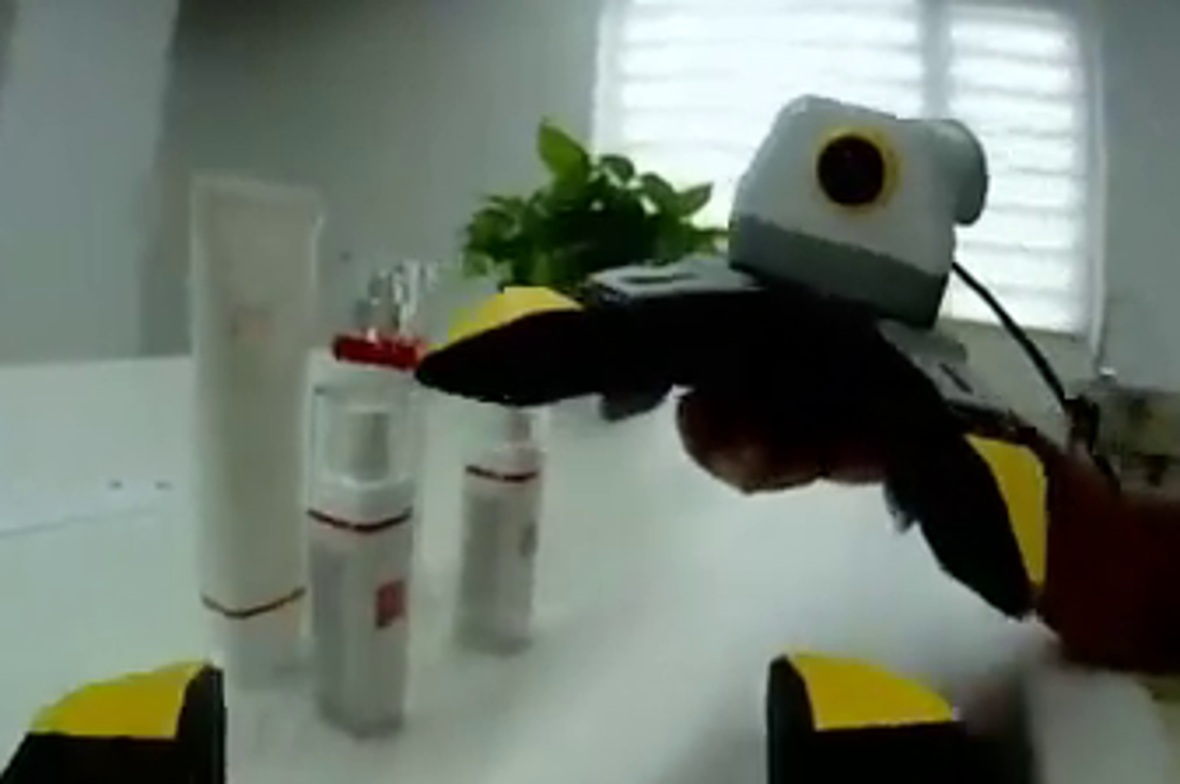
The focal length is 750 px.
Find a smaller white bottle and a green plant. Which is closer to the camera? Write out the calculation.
Smaller white bottle: at (365, 481), depth: about 23.0 cm
Green plant: at (600, 215), depth: about 98.3 cm
Comparison: 23.0 < 98.3
Closer to the camera: smaller white bottle
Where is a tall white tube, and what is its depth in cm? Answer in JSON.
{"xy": [257, 232], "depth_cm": 25.0}
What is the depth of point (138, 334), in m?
2.804
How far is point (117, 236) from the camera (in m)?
2.675
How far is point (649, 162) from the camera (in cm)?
253.4
